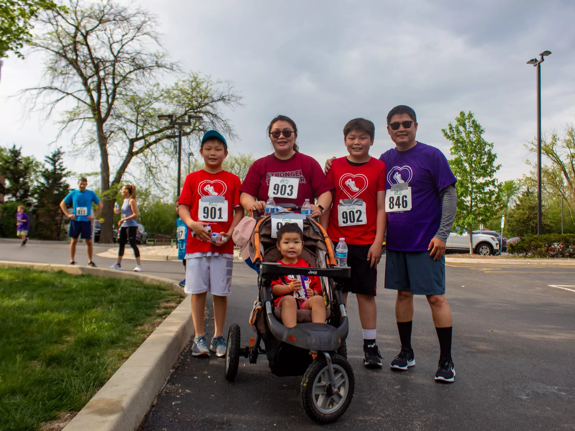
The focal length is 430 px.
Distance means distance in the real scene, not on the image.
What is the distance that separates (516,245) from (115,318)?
68.4 feet

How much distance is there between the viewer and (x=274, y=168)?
12.8 feet

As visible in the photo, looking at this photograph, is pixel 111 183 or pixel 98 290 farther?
pixel 111 183

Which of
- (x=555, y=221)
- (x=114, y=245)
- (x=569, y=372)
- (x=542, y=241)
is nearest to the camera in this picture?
(x=569, y=372)

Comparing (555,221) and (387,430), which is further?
(555,221)

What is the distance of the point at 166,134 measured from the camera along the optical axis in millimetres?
28288

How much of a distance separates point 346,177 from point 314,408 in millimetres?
2026

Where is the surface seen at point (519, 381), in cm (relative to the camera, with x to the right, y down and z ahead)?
(181, 129, 332)

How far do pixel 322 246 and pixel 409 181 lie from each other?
1007 millimetres

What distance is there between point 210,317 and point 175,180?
2575cm

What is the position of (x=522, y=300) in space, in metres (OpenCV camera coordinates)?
(4.31, 1.55, 7.81)

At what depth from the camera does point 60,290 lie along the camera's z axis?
5.87m

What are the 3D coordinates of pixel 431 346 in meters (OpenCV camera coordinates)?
(1.45, 1.32, 4.33)

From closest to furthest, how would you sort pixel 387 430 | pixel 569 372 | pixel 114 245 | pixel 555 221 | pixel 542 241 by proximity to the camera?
pixel 387 430, pixel 569 372, pixel 542 241, pixel 114 245, pixel 555 221

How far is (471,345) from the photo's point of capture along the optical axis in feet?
14.4

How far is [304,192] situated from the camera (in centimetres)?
383

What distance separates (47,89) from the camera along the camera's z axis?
2462cm

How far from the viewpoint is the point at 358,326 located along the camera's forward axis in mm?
5238

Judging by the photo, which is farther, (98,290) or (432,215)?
(98,290)

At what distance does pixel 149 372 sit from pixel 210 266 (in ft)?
4.19

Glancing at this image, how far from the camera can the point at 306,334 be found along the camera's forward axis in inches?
100

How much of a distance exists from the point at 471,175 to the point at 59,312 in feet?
71.7

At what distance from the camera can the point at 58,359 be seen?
317 centimetres
